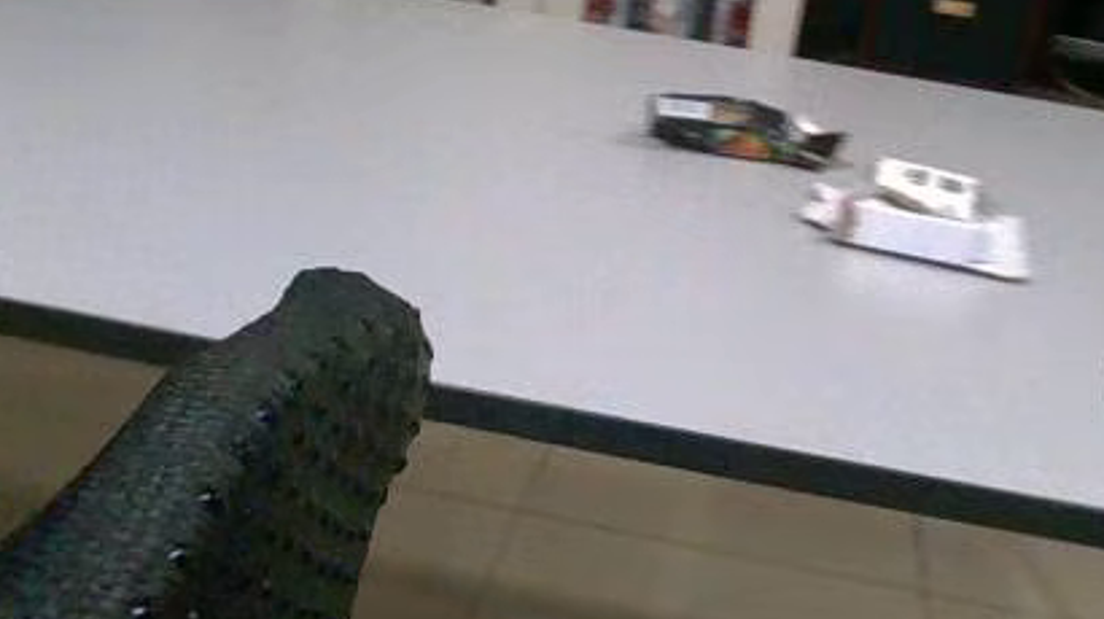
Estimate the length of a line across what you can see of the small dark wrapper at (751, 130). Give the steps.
Actual size ~ 12.0 cm
Edge pixels: (650, 113), (839, 145)
Apparent size = sqrt((839 - 650)**2 + (145 - 113)**2) = 192 px
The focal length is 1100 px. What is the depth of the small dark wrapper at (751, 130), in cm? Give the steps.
Depth = focal length * actual size / apparent size = 1100 * 12.0 / 192 = 68.8 cm
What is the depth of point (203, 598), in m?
0.064
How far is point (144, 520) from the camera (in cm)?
6.3
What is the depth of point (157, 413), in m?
0.072
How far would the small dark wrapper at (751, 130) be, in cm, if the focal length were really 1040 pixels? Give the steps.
Depth = focal length * actual size / apparent size = 1040 * 12.0 / 192 = 65.0 cm
